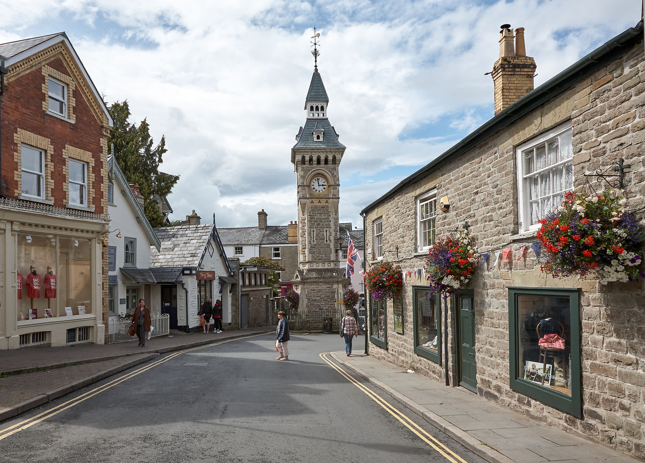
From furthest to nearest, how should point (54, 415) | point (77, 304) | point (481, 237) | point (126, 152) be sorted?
point (126, 152)
point (77, 304)
point (481, 237)
point (54, 415)

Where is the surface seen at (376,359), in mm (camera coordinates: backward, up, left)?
(-18109, -4634, -1962)

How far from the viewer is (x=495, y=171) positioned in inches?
384

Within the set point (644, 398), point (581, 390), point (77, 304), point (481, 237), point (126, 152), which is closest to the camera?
point (644, 398)

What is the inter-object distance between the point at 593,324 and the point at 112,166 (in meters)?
22.3

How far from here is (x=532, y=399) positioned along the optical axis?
27.7 ft

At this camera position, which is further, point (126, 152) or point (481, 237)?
point (126, 152)

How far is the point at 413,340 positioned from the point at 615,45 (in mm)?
9690

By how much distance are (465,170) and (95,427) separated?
346 inches

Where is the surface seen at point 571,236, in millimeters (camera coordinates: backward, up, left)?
(-6238, -68, -3094)

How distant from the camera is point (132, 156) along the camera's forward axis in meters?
40.0

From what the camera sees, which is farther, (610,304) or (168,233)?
(168,233)

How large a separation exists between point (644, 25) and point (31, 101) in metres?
17.9

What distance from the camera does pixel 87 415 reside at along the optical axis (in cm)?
879

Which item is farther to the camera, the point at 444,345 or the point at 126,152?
the point at 126,152

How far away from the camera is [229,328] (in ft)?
108

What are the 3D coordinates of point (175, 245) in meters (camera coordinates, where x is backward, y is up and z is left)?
(-30.28, -0.86, 8.87)

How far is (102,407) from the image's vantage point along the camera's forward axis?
944 centimetres

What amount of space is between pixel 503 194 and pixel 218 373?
345 inches

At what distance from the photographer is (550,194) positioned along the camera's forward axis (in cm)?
813

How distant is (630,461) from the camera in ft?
19.9

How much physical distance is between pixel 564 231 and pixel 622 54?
96.0 inches

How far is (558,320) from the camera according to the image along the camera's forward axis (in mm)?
7887
